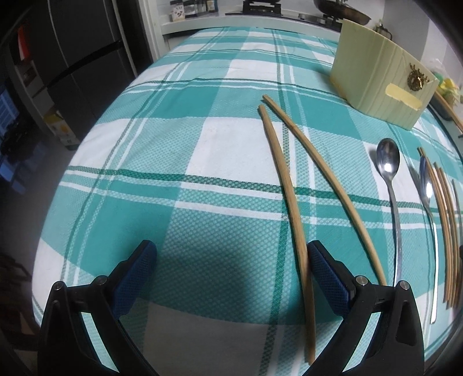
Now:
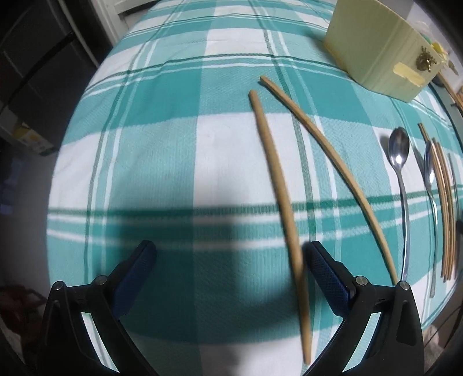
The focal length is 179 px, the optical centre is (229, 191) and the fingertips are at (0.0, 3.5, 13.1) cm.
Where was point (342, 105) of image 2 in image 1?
[333, 122]
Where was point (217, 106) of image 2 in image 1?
[223, 112]
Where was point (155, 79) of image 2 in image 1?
[182, 90]
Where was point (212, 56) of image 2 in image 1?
[230, 79]
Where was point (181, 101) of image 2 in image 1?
[197, 106]
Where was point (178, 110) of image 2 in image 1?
[193, 111]
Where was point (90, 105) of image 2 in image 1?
[126, 99]
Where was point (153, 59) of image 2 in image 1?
[184, 75]
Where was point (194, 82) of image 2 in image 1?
[211, 95]
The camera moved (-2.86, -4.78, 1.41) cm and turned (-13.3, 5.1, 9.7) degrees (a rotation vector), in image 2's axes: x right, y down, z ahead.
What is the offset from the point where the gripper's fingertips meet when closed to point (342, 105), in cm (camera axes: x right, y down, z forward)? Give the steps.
Same point in image 1: (333, 122)
Lens distortion: large, but it has little effect on this depth
With the camera's turn undone = (333, 122) rotated by (13.3, -5.1, -9.7) degrees = (308, 56)
Parallax in y = 56 - 105 = -49 px
Pixels from centre = 56 - 191 = -135 px
Depth = (focal length * move down - pixels from centre * move ahead) / parallax = (179 * (-4.78) - (-135) * 1.41) / (-49) = (-855.62 - (-190.35)) / (-49) = -665.27 / (-49) = 13.6 cm
Right of the camera: about 11.1 cm
Down from the camera: about -8.5 cm
From the fingertips = (right, down, depth) - fingertips = (11.1, -8.5, 13.6) - (0.0, 3.5, 13.1) = (11.1, -12.0, 0.5) cm
Between the fingers? no
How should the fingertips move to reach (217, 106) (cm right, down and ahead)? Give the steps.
Same point in image 1: (223, 112)
Lens distortion: small
With the camera's turn undone = (223, 112) rotated by (13.3, -5.1, -9.7) degrees = (186, 59)
Parallax in y = 59 - 106 = -47 px
Pixels from centre = 59 - 191 = -132 px
Depth = (focal length * move down - pixels from centre * move ahead) / parallax = (179 * (-4.78) - (-132) * 1.41) / (-47) = (-855.62 - (-186.12)) / (-47) = -669.5 / (-47) = 14.2 cm
Right of the camera: about -1.1 cm
Down from the camera: about -7.4 cm
From the fingertips = (right, down, depth) - fingertips = (-1.1, -7.4, 14.2) - (0.0, 3.5, 13.1) = (-1.1, -10.9, 1.1) cm
Between the fingers? no
